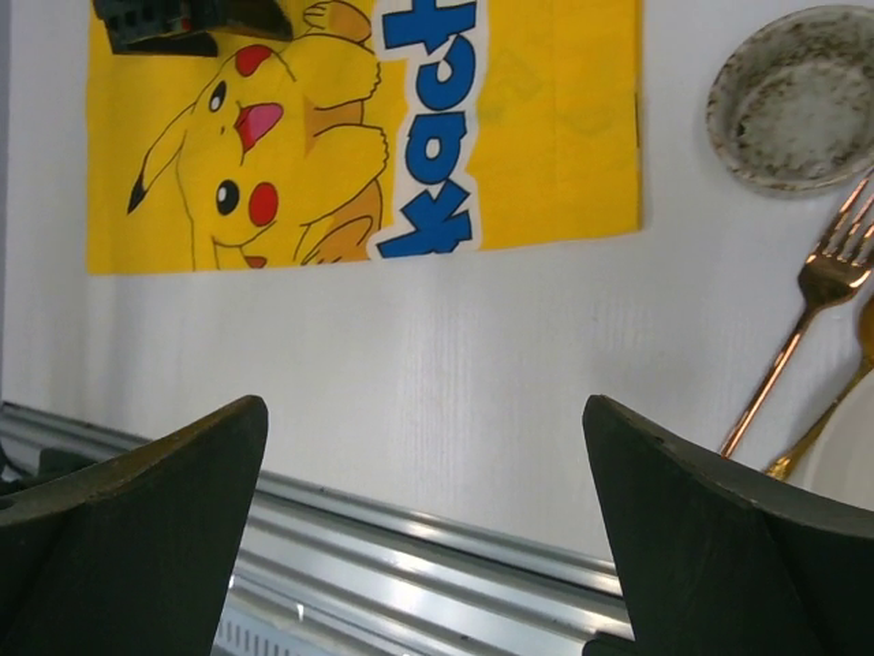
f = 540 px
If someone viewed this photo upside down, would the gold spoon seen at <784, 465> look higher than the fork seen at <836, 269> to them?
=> yes
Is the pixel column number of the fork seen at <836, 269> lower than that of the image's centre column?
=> no
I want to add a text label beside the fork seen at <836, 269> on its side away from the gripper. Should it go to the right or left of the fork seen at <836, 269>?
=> right
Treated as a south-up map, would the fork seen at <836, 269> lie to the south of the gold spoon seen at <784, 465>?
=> yes
